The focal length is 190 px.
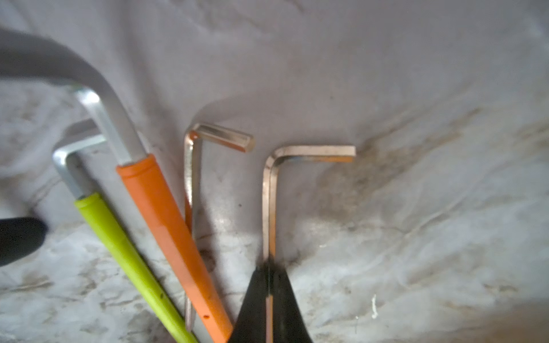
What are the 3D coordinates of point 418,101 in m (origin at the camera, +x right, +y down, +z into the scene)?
(0.049, -0.021, 0.064)

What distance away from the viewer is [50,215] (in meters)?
0.091

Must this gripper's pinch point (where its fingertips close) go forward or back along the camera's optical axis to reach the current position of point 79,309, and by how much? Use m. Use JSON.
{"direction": "forward", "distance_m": 0.022}

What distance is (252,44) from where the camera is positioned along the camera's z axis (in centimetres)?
6.0

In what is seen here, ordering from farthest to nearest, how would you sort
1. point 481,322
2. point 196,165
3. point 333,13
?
point 481,322 > point 196,165 > point 333,13

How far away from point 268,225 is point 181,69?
65 mm

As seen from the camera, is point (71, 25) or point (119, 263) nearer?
point (71, 25)

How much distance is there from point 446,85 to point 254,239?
0.291 ft

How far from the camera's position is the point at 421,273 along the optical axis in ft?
0.300

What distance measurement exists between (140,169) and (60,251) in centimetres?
8.6

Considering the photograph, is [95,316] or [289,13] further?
[95,316]

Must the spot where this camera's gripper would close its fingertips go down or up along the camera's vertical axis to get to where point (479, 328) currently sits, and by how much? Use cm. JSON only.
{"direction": "down", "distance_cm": 2.9}

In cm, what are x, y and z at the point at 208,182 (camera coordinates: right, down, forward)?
(-2.5, 0.5, 7.9)

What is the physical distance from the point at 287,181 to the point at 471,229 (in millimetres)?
80

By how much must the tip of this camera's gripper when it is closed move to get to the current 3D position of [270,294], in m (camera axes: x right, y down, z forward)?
(-0.001, 0.007, 0.001)

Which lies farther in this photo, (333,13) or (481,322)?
(481,322)

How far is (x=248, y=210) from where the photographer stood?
0.083m

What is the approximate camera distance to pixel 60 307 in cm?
11.8

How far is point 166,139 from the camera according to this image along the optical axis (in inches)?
2.89

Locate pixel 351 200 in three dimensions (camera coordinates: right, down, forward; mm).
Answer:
(33, 11, 79)

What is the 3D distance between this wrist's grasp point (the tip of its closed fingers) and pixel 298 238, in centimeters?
2.6

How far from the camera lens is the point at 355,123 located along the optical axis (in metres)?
0.067

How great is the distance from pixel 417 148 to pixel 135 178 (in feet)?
0.319

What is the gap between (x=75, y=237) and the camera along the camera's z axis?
0.095 m

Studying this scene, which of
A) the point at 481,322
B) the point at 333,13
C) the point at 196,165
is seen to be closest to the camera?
the point at 333,13

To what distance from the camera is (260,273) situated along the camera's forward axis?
0.091 meters

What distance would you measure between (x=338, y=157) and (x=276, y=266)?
5.8cm
